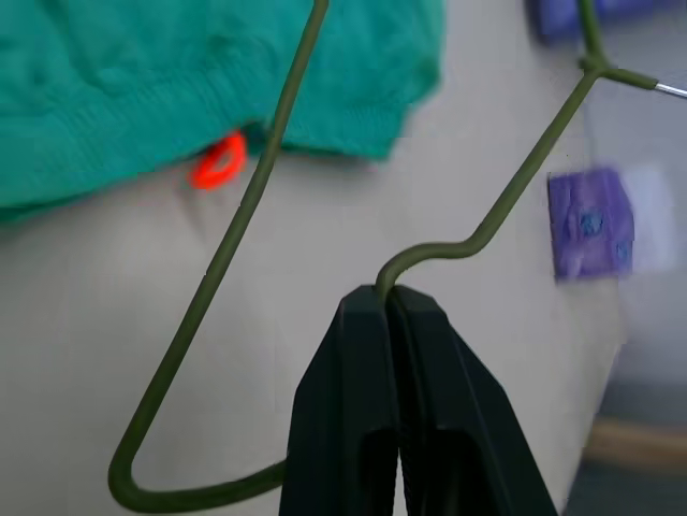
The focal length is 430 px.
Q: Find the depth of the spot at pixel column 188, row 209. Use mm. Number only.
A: 158
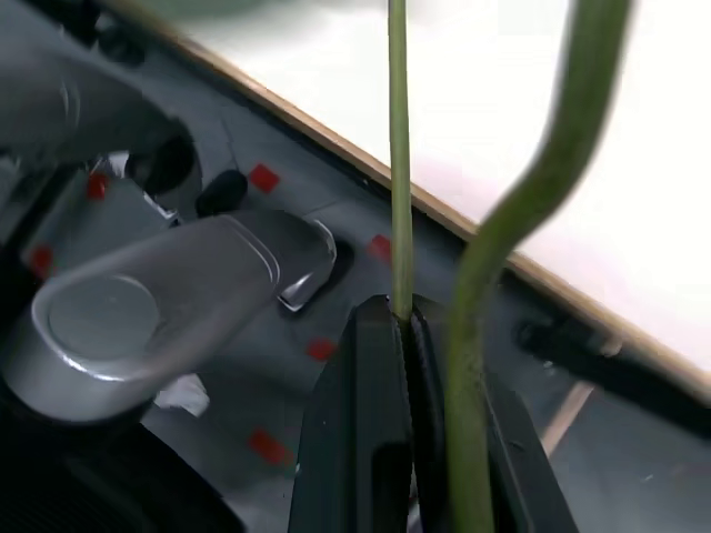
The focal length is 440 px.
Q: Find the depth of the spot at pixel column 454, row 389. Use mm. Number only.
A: 63
